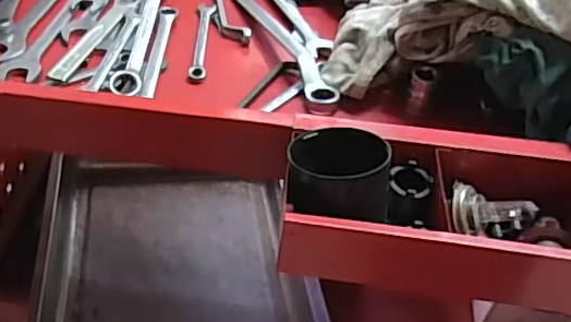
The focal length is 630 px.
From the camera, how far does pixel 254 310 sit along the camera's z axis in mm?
685

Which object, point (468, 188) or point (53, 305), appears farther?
point (53, 305)

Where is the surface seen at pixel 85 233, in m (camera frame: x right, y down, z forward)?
(-0.232, 0.084, 0.717)

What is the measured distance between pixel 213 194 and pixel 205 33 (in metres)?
0.255

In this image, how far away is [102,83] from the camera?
0.524 m

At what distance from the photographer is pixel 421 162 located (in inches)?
17.76

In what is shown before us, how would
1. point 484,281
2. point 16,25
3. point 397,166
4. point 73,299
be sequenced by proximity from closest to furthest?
point 397,166 < point 16,25 < point 73,299 < point 484,281

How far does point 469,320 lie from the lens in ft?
2.439

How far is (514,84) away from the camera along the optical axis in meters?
0.485

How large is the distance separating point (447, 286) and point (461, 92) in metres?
0.283

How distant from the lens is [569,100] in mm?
460

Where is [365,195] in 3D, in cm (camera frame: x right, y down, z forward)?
(5.1, 2.2, 42.1)

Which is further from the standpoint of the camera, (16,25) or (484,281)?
(484,281)

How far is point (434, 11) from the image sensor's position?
1.628ft

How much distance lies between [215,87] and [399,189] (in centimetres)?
19.3

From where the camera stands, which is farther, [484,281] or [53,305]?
[484,281]

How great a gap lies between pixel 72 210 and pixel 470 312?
18.52 inches

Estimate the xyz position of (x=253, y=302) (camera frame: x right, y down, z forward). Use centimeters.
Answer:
(-3.6, 15.2, 69.0)

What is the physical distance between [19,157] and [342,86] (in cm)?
43.1

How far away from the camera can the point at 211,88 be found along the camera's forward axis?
0.545m

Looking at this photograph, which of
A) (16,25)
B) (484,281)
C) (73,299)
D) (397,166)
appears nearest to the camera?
(397,166)

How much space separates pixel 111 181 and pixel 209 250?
0.529ft

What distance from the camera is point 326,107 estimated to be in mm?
542
